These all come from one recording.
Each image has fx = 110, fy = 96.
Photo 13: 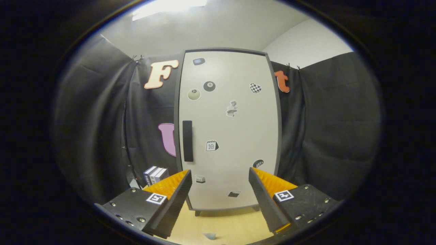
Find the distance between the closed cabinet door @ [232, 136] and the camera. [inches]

approximately 14.0 inches

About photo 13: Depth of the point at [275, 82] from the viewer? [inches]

approximately 14.5 inches

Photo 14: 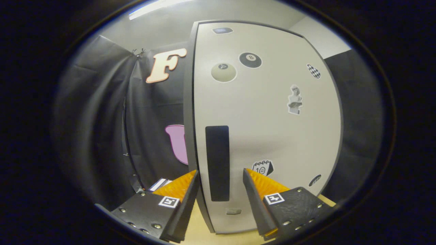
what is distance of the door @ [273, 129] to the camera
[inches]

approximately 6.4 inches

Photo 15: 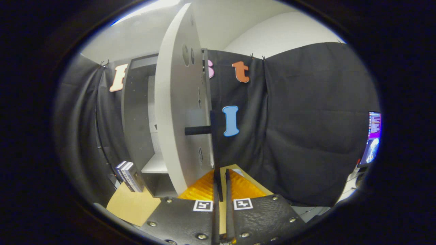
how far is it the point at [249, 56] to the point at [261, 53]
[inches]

approximately 10.1 inches

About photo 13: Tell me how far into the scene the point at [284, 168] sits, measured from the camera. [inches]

approximately 39.2 inches

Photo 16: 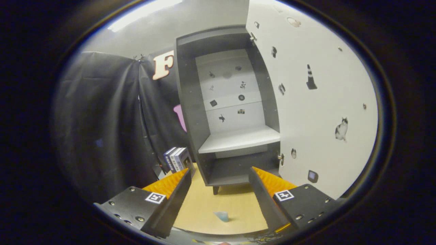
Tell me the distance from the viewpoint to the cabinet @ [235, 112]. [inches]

approximately 26.0 inches

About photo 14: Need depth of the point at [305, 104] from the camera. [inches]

approximately 6.3 inches

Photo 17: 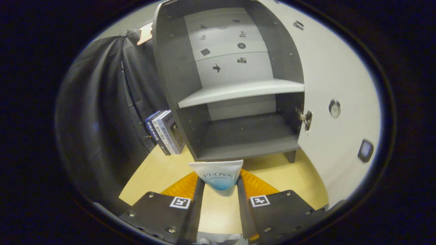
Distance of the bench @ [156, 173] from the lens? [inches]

approximately 19.0 inches

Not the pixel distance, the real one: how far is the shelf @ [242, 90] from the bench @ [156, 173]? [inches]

approximately 23.8 inches

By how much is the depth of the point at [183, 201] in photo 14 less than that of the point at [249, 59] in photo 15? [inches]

36.7 inches

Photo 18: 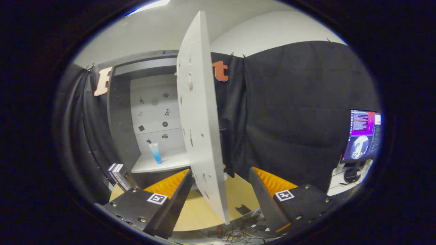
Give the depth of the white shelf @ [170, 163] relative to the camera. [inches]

approximately 19.8 inches

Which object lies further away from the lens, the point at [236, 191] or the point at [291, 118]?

the point at [291, 118]

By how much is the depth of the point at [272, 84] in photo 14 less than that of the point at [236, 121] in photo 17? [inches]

14.8 inches

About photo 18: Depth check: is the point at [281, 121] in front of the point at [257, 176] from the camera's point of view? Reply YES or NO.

NO

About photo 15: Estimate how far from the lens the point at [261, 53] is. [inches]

approximately 41.5 inches

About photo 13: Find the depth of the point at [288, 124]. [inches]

approximately 37.5 inches

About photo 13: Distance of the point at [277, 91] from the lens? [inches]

approximately 14.5 inches

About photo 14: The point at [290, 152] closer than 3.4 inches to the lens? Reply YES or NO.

NO

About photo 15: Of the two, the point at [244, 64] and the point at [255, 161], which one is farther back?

the point at [255, 161]

